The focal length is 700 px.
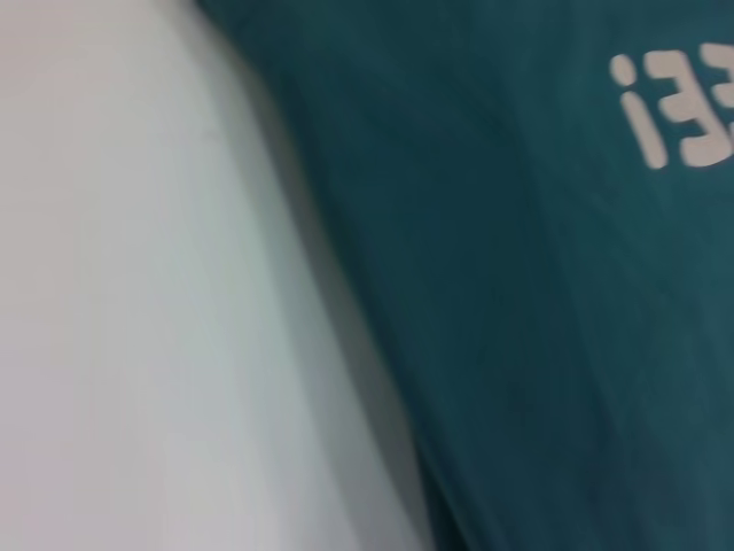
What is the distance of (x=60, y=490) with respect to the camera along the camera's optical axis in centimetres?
16.4

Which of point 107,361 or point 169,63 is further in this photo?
point 169,63

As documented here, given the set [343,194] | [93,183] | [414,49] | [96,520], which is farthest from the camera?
[414,49]

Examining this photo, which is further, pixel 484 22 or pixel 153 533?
pixel 484 22

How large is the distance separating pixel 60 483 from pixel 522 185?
17.3 cm

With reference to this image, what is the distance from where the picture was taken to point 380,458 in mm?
200

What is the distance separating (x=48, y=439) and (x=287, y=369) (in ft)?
0.20

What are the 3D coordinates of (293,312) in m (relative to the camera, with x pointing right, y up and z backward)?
(-0.019, -0.010, -0.203)

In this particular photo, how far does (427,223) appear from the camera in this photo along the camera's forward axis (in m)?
0.23

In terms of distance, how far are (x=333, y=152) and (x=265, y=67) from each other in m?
0.04

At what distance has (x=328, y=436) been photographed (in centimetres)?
19.6

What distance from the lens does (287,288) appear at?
0.20m

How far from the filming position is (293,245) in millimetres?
210

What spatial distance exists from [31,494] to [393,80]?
0.541ft

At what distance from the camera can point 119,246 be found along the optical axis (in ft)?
0.62

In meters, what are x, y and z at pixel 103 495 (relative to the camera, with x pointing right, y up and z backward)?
(-0.061, -0.051, -0.168)

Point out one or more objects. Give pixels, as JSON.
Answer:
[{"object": "shirt", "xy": [528, 320]}]

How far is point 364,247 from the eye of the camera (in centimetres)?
21.5
